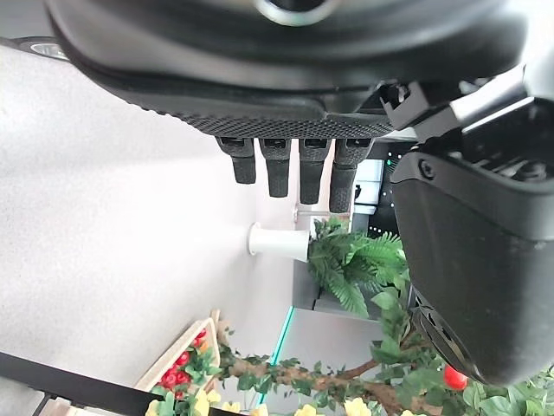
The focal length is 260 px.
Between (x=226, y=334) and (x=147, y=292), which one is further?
(x=226, y=334)

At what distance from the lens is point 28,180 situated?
61.3 centimetres

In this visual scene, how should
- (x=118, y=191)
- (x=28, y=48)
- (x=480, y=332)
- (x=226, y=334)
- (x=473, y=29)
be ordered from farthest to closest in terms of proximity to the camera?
1. (x=226, y=334)
2. (x=118, y=191)
3. (x=28, y=48)
4. (x=480, y=332)
5. (x=473, y=29)

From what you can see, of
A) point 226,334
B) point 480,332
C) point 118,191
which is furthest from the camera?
point 226,334

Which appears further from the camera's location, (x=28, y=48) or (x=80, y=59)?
(x=28, y=48)

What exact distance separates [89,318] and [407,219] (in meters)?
0.975

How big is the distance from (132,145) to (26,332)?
22.46 inches

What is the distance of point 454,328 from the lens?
82mm

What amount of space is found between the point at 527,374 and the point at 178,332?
136.2 cm

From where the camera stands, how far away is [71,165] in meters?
0.697

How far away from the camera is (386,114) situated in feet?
0.220

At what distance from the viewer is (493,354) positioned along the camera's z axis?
0.072 metres

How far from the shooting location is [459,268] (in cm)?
6.9

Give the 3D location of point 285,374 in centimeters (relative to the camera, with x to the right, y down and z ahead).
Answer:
(-1.7, 68.0, 115.3)

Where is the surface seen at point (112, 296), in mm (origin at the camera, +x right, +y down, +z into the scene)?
(-557, 249, 842)

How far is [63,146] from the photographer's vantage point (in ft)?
2.218

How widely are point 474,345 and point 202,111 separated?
0.097m

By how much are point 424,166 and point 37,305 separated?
35.52 inches

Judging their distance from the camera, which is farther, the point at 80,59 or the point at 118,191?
the point at 118,191

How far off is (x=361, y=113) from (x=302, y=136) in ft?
0.085

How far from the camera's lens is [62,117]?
667 millimetres

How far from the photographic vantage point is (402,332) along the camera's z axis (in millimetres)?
1227

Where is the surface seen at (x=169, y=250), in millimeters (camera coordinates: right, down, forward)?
(-492, 137, 1093)
